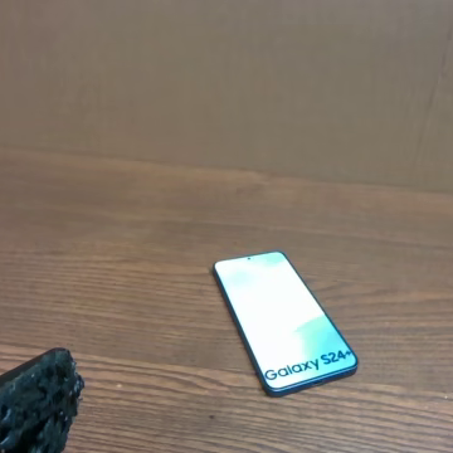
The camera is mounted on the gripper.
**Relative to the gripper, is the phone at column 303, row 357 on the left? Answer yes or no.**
No.

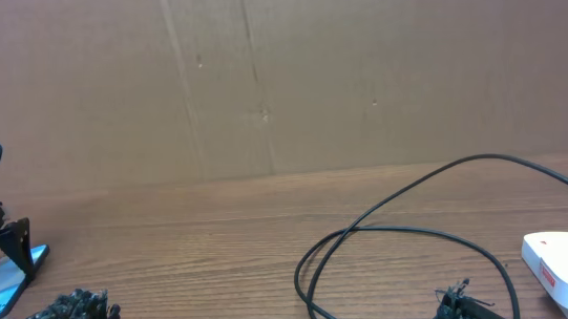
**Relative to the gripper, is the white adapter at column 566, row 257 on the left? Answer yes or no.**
No.

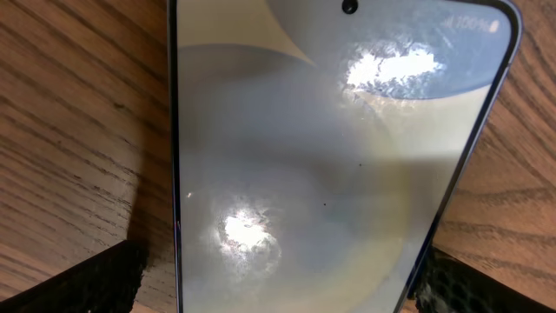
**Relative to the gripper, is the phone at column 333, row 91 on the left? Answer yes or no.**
No.

